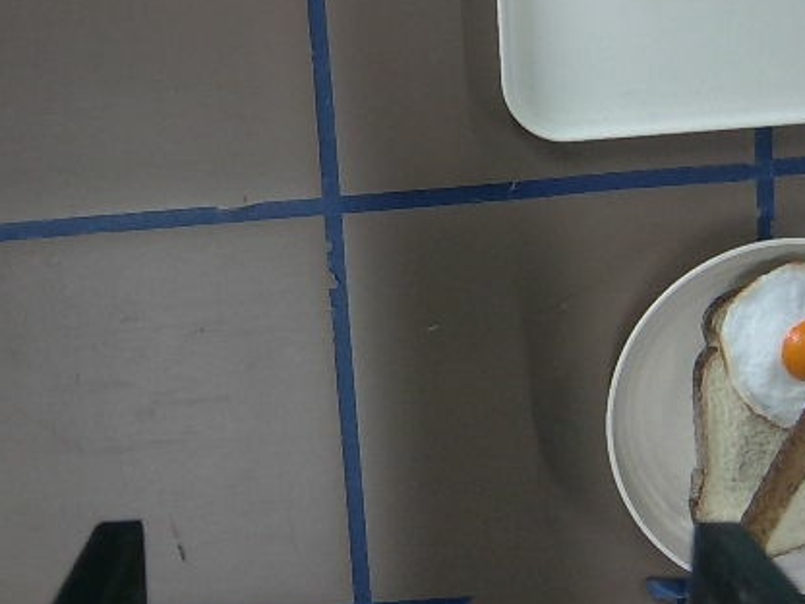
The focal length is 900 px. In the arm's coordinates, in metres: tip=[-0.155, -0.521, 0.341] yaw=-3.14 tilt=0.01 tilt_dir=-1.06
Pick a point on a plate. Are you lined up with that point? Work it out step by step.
Plate: pixel (653, 455)
Going straight down, the gripper lands at: (368, 265)
Offset right in the picture ~ 0.162 m
Offset up in the picture ~ -0.109 m
Picture right, in the arm's axes = (cos(yaw), sin(yaw)) = (cos(-3.14), sin(-3.14)) = (-1.000, -0.002)
Picture up, in the arm's axes = (-sin(yaw), cos(yaw)) = (0.002, -1.000)
Move = offset right * picture right + offset up * picture up = 0.162 * (-1.000, -0.002) + (-0.109) * (0.002, -1.000) = (-0.162, 0.109) m
Target = tip + move = (-0.155, -0.521) + (-0.162, 0.109) = (-0.317, -0.412) m
Length of the move = sqrt((-0.162)**2 + 0.109**2) = 0.195 m
Lined up (within 0.02 m)? 0.195 >= 0.02, so no
